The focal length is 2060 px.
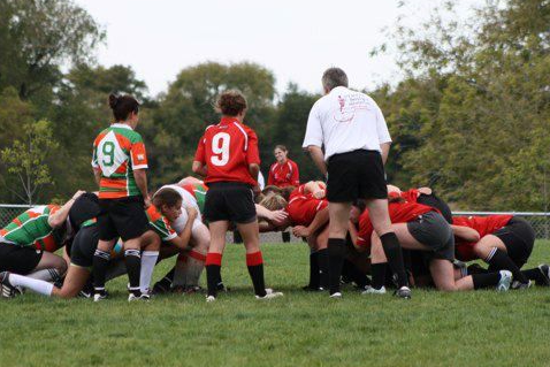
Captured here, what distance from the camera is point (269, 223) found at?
19488mm

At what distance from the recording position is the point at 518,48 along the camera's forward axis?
72.6 meters

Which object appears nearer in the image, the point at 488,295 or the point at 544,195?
the point at 488,295

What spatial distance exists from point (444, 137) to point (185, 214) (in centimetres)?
4974

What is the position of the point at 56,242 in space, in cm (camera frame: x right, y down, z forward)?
(-202, 54, 1906)

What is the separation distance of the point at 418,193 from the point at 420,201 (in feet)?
0.76

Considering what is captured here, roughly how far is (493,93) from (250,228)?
4935cm

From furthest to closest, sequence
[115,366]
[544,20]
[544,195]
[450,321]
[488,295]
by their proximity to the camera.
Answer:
[544,20] → [544,195] → [488,295] → [450,321] → [115,366]

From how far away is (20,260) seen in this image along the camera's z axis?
1882cm

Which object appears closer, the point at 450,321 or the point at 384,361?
the point at 384,361

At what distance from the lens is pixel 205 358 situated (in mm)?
11961

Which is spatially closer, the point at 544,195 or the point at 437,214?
the point at 437,214

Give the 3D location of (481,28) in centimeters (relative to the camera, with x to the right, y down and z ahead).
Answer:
(754, -567, 7528)

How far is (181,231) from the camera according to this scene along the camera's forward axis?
1932cm

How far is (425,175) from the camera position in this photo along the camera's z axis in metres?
70.1

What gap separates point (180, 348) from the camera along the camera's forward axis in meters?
12.6

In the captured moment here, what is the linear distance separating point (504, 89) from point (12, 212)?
87.8 ft

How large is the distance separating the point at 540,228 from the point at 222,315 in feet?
97.6

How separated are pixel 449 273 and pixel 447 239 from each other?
62 centimetres

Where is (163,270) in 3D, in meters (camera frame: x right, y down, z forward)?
(-1.35, 1.06, 25.09)

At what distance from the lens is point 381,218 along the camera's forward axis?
1763cm

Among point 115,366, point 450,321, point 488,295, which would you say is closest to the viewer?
point 115,366

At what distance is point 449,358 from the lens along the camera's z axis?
11737 millimetres
